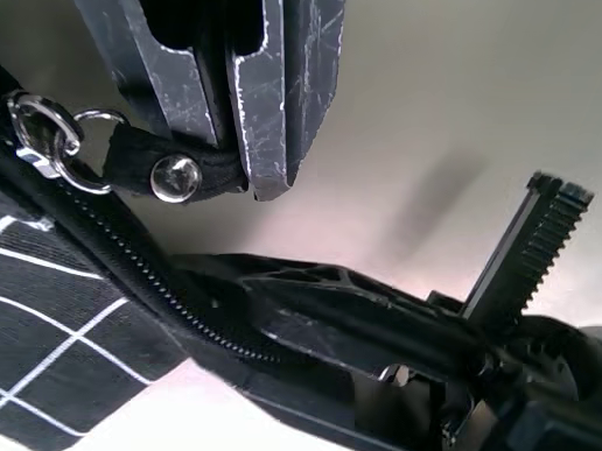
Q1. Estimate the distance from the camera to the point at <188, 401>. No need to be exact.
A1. Estimated at 17 centimeters.

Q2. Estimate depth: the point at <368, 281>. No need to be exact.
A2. Approximately 11 centimeters.

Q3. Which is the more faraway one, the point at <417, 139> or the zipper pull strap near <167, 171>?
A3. That would be the point at <417, 139>.

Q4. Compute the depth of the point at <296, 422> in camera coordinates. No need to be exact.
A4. Maybe 11 centimeters.

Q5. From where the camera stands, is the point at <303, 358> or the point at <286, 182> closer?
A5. I'd say the point at <286, 182>.

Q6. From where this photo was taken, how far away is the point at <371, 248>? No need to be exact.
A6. Looks like 15 centimeters.

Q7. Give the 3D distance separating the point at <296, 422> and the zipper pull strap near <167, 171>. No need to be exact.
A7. Approximately 7 centimeters.

